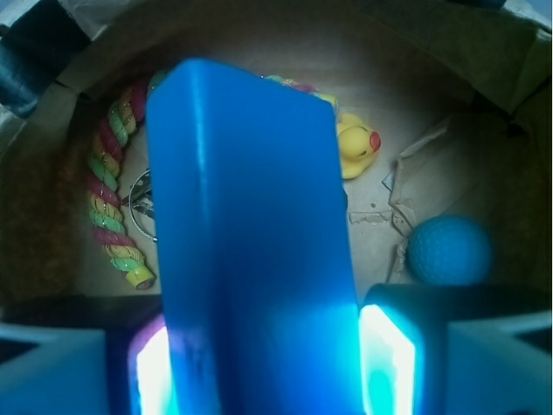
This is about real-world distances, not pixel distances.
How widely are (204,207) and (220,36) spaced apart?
5.16 inches

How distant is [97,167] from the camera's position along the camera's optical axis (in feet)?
0.54

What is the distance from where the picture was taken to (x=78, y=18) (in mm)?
87

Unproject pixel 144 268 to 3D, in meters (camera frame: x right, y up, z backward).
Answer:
(-0.069, -0.033, -0.164)

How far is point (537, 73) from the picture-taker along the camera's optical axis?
0.246 ft

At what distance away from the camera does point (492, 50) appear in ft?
0.28

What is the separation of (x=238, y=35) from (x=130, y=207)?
4.52 inches

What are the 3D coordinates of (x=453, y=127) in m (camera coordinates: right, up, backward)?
(0.110, 0.049, -0.158)

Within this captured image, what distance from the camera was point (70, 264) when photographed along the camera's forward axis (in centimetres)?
17.1

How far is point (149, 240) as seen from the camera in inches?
6.87

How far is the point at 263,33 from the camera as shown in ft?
0.48

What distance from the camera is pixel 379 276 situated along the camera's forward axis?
0.17 metres

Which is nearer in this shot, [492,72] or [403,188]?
[492,72]

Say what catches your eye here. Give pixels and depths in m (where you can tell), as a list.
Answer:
- round blue ball (450, 250): 0.136 m
- yellow rubber duck (355, 146): 0.141 m
- blue block (255, 233)
- multicoloured rope (108, 215)

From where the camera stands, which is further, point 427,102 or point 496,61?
point 427,102

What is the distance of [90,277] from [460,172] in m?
0.23

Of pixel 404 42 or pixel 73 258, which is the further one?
pixel 73 258

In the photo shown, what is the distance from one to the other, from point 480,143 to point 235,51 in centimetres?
14.9
